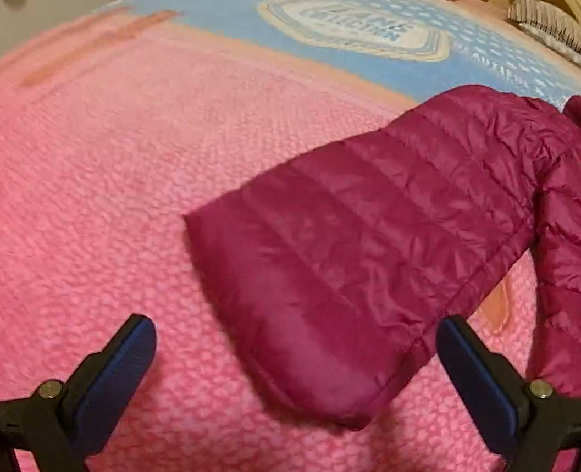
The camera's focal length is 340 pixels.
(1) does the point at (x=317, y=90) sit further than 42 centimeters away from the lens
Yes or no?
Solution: No
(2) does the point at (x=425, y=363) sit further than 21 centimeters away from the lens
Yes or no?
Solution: No
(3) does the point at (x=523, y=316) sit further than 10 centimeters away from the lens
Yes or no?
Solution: Yes
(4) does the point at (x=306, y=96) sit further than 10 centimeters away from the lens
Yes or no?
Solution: Yes
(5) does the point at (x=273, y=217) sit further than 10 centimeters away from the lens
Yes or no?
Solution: Yes
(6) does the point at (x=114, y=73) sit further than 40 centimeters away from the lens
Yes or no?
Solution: No
